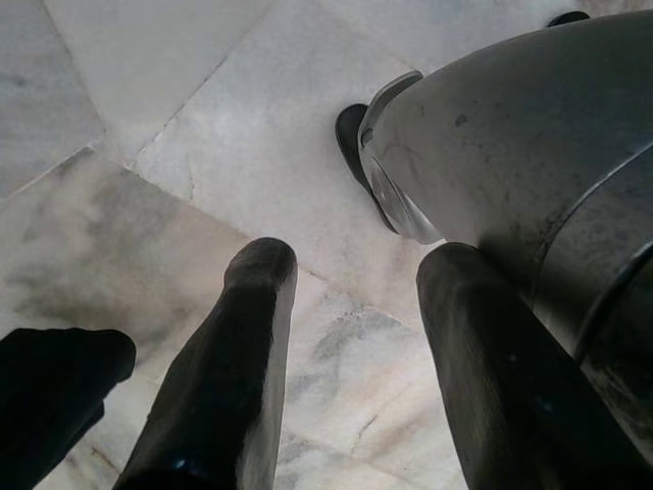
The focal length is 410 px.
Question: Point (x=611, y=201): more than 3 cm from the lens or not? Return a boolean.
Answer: true

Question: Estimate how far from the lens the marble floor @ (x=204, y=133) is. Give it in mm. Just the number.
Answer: 555

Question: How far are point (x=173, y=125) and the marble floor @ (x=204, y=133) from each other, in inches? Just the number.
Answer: 1.7

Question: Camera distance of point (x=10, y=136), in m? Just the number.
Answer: 0.555

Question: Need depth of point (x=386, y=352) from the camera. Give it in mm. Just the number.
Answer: 655

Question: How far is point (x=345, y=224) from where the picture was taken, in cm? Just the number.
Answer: 59.3

